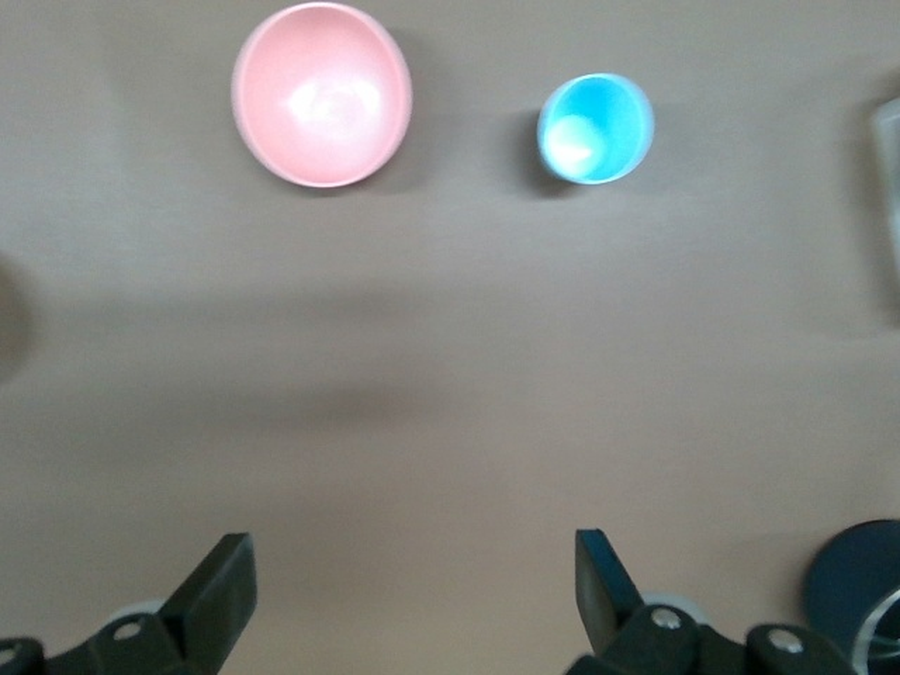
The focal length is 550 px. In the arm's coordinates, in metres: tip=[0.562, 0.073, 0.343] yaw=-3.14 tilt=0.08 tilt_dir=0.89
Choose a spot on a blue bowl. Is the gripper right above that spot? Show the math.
Blue bowl: pixel (595, 125)
Where the gripper would land: (457, 337)
Offset right in the picture ≈ 0.118 m
Offset up in the picture ≈ 0.184 m
Picture right, in the arm's axes = (cos(yaw), sin(yaw)) = (cos(-3.14), sin(-3.14)) = (-1.000, -0.002)
Picture up, in the arm's axes = (-sin(yaw), cos(yaw)) = (0.002, -1.000)
Move = offset right × picture right + offset up × picture up = 0.118 × (-1.000, -0.002) + 0.184 × (0.002, -1.000) = (-0.118, -0.184) m
Target = tip + move = (0.562, 0.073) + (-0.118, -0.184) = (0.444, -0.111) m
Distance to move = √((-0.118)² + (-0.184)²) = 0.219 m
Lined up (within 0.02 m)? 0.219 ≥ 0.02, so no
